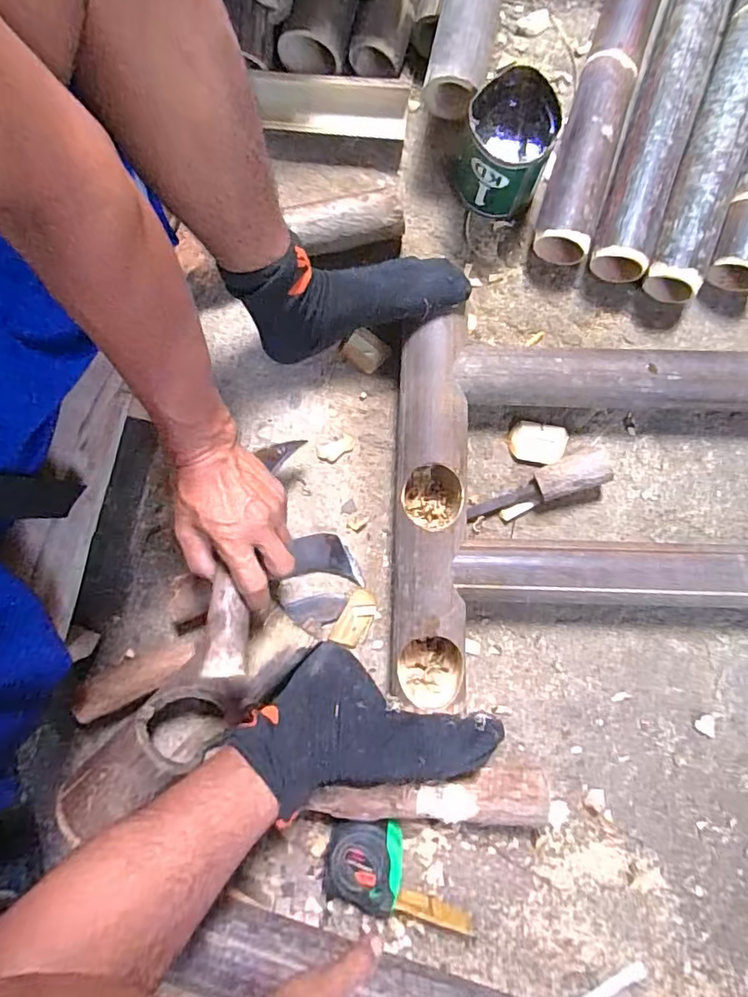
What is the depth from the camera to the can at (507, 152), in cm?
60.4
